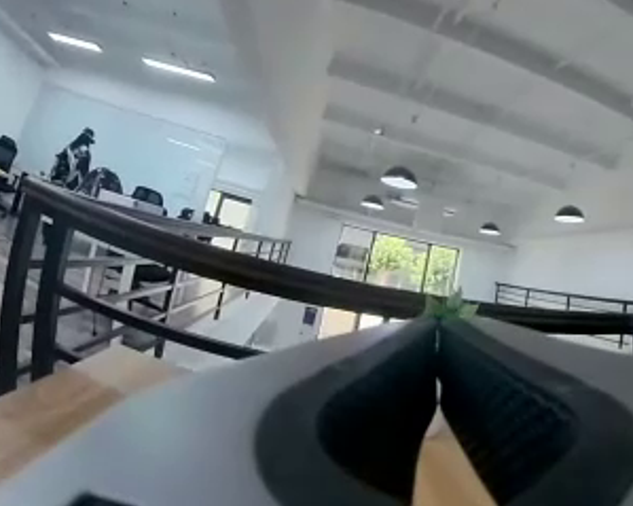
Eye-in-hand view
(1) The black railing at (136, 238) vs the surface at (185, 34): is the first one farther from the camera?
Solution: nope
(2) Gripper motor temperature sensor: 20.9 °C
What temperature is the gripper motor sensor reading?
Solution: 20.9 °C
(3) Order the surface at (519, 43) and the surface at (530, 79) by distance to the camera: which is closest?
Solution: the surface at (519, 43)
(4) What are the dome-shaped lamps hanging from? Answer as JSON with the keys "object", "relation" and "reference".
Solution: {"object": "dome-shaped lamps", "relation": "hanging under", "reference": "ceiling"}
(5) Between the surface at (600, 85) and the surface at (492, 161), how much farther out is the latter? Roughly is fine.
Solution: 273 cm
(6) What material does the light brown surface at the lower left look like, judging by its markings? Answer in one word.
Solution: Wood
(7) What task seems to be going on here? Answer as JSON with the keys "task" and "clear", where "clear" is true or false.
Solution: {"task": "a gripper is held up indoors near a railing, but what it is doing can't be told from this photo", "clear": false}
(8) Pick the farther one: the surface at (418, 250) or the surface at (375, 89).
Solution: the surface at (418, 250)
